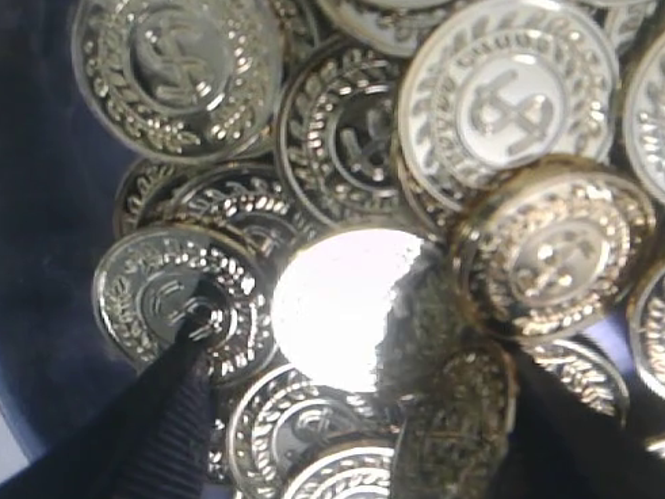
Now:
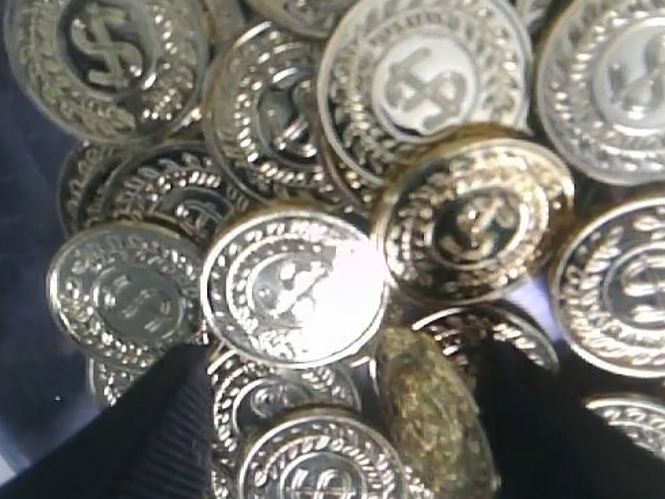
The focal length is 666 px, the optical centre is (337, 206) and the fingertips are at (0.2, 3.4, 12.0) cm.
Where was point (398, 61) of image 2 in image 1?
[485, 83]
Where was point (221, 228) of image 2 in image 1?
[286, 250]
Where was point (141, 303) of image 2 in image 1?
[189, 310]
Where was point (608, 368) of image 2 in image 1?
out of view
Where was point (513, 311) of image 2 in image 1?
[585, 344]
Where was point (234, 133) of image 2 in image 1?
[307, 155]
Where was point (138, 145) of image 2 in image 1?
[204, 164]
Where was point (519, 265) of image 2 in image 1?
[594, 301]
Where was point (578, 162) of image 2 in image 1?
[663, 195]
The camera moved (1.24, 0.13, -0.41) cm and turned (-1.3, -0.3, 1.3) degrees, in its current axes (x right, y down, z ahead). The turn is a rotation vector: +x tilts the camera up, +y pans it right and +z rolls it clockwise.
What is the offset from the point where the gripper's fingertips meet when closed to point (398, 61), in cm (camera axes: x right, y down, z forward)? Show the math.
Same point in image 1: (485, 83)
Lens distortion: small
Corrected for the turn = (485, 83) rotated by (1.3, 0.3, -1.3) degrees = (486, 64)
Disparity in x = 486 - 398 = 88 px
Pixels from centre = 486 - 337 = 149 px
Depth = (focal length * move right - pixels from centre * move ahead) / disparity = (666 * 1.24 - 149 * (-0.41)) / 88 = (825.84 - (-61.09)) / 88 = 886.93 / 88 = 10.1 cm
Right of the camera = (x - centre x) * depth / focal length = (398 - 337) * 10.1 / 666 = 0.9 cm
Down from the camera = (y - centre y) * depth / focal length = (61 - 206) * 10.1 / 666 = -2.2 cm
Offset = (right, down, depth) - fingertips = (0.9, -2.2, 10.1) - (0.2, 3.4, 12.0) = (0.7, -5.6, -1.9) cm
Between the fingers? no
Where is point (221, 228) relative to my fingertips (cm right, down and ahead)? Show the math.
Same point in image 1: (286, 250)
Lens distortion: small
Corrected for the turn = (286, 250) rotated by (1.3, 0.3, -1.3) degrees = (290, 236)
Disparity in x = 290 - 221 = 69 px
Pixels from centre = 290 - 337 = -47 px
Depth = (focal length * move right - pixels from centre * move ahead) / disparity = (666 * 1.24 - (-47) * (-0.41)) / 69 = (825.84 - 19.27) / 69 = 806.57 / 69 = 11.7 cm
Right of the camera = (x - centre x) * depth / focal length = (221 - 337) * 11.7 / 666 = -2.0 cm
Down from the camera = (y - centre y) * depth / focal length = (228 - 206) * 11.7 / 666 = 0.4 cm
Offset = (right, down, depth) - fingertips = (-2.0, 0.4, 11.7) - (0.2, 3.4, 12.0) = (-2.2, -3.0, -0.3) cm
Between the fingers? no
